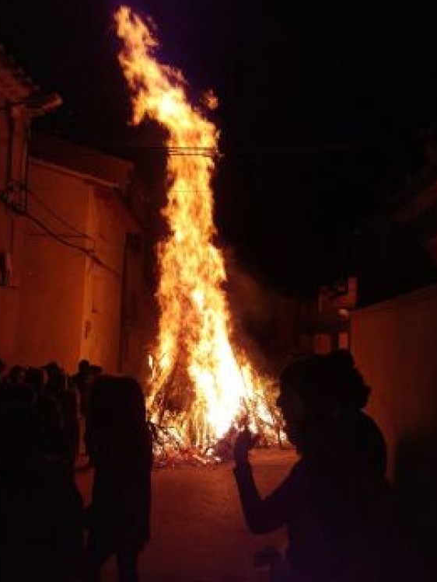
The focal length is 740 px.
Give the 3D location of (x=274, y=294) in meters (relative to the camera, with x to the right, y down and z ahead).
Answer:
(3.05, 0.17, 40.63)

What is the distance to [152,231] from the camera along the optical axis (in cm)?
3271

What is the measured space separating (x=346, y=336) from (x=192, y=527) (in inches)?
547

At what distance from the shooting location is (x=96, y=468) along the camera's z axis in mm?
5384

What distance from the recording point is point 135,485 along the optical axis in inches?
209

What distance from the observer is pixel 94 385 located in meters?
5.49

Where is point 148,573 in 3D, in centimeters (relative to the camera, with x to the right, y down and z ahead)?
(-69, 279, 728)

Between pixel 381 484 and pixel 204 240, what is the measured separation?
62.3 ft

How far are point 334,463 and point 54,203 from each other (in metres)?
17.9

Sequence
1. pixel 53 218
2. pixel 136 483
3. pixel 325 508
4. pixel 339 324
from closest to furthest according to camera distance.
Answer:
1. pixel 325 508
2. pixel 136 483
3. pixel 53 218
4. pixel 339 324

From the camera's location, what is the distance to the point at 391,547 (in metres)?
2.66

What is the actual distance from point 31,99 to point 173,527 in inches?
384

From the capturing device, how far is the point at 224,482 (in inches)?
524

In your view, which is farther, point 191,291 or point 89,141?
point 191,291

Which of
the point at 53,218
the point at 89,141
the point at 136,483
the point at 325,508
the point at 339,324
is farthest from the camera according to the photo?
the point at 339,324

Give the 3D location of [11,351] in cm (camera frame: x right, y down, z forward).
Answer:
(-434, 127, 1550)

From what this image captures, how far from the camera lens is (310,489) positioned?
2920 mm

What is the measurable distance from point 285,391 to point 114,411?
2464 mm

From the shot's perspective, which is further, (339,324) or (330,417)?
(339,324)

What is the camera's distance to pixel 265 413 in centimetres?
1885

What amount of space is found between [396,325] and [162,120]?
13120 millimetres

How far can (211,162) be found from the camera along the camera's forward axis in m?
21.7

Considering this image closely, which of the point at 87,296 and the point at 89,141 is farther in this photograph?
the point at 87,296
